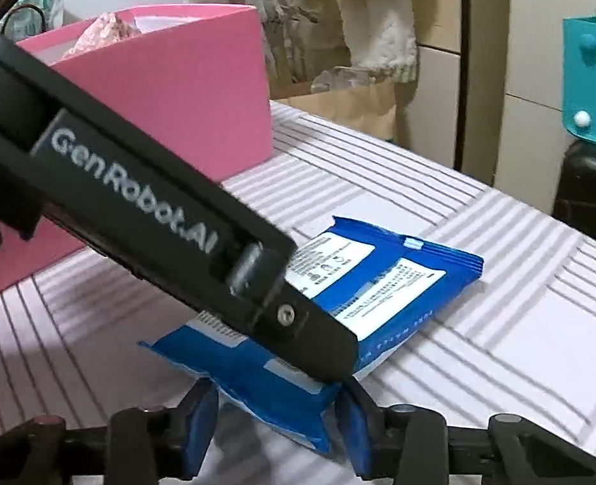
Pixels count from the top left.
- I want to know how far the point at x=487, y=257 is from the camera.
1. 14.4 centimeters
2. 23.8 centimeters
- 2
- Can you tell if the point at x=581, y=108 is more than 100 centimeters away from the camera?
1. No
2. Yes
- 1
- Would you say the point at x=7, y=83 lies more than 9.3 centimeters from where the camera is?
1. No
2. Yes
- 1
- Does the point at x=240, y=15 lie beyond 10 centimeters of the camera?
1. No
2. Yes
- 2
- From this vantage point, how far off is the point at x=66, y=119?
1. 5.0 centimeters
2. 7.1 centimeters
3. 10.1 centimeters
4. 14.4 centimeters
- 2
